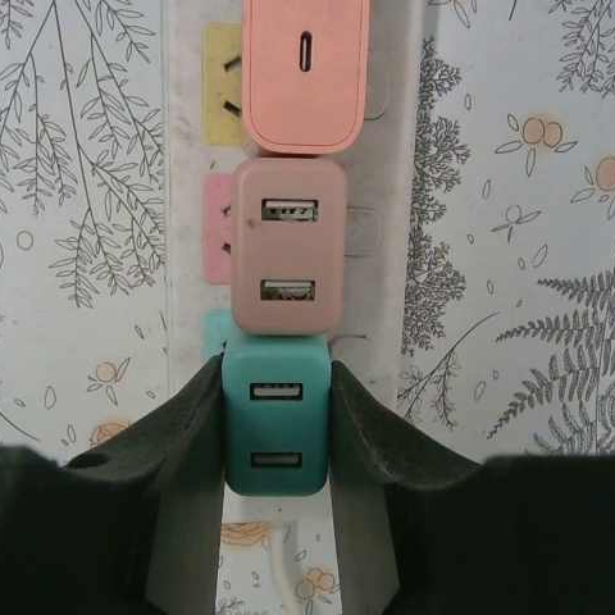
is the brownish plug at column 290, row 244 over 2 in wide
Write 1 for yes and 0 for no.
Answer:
0
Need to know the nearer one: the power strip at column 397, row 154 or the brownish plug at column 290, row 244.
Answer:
brownish plug
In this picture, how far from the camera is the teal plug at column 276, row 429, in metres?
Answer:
0.120
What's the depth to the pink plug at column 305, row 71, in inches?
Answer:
4.3
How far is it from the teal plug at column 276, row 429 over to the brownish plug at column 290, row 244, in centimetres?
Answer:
4.4
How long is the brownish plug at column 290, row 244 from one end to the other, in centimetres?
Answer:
4.0
